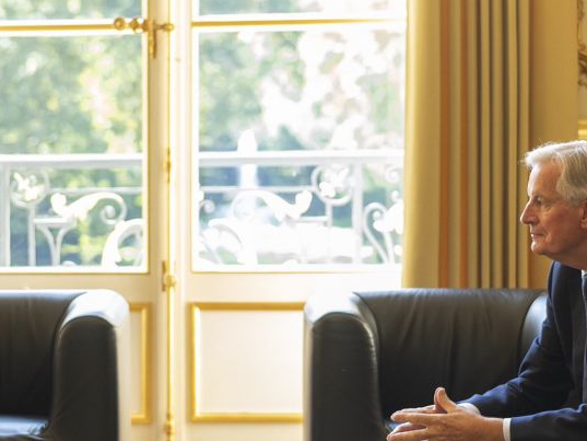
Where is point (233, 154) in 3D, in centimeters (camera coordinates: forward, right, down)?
(462, -22, -24)

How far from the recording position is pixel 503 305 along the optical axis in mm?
3776

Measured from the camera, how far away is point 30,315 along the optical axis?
12.6 ft

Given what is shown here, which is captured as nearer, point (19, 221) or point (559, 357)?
point (559, 357)

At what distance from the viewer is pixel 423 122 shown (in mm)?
4316

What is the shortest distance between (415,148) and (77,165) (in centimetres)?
123

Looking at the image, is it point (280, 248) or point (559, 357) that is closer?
point (559, 357)

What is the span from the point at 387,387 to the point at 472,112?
107 cm

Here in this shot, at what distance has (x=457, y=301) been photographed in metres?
3.78

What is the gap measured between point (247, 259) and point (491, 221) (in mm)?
895

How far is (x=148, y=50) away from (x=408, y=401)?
1644mm

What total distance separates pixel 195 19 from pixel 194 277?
0.93 metres

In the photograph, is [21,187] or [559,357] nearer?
[559,357]

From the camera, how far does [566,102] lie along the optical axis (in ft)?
14.2

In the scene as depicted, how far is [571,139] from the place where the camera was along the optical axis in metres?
4.35

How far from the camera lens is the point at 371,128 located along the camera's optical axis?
4610mm

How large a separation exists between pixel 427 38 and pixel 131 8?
1073 millimetres

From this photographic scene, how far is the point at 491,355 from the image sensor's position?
3733mm

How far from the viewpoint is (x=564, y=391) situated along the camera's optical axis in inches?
121

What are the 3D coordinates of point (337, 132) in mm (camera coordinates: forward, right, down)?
(4616, 156, -315)

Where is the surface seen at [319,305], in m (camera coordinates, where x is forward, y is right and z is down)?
(3.64, 0.07, 0.24)
